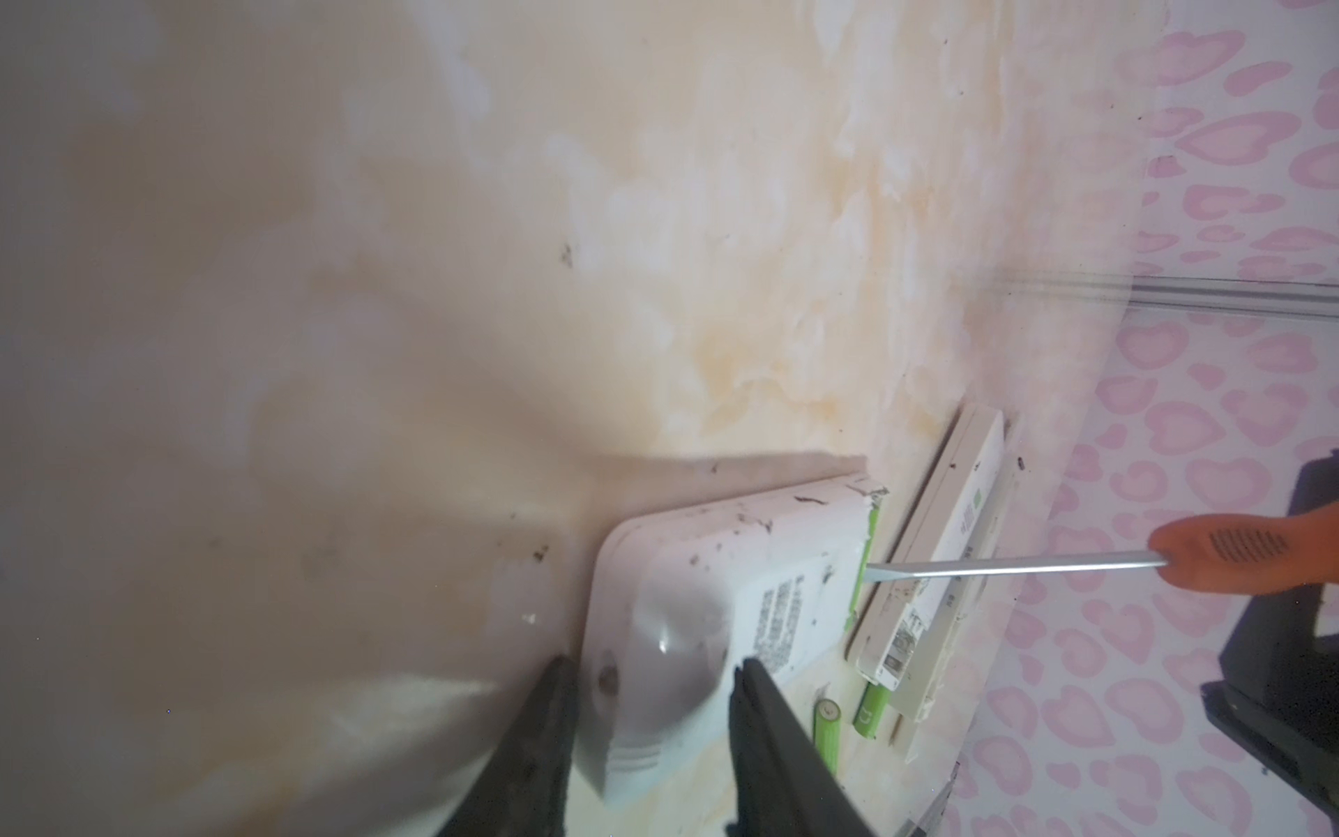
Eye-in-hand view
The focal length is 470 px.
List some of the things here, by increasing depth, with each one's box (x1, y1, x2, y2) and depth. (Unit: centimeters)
green cylindrical stick: [813, 698, 840, 776]; 20.4 cm
green cylindrical stick: [853, 684, 891, 739]; 25.0 cm

